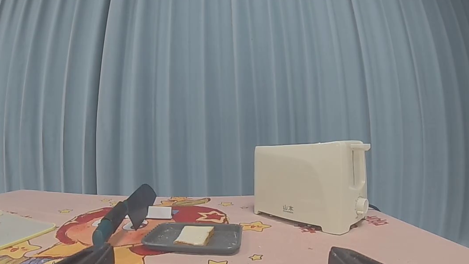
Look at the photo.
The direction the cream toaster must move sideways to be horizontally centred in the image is left.
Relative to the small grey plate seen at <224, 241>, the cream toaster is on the right in the image.
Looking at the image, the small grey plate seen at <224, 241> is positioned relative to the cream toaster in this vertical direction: down.
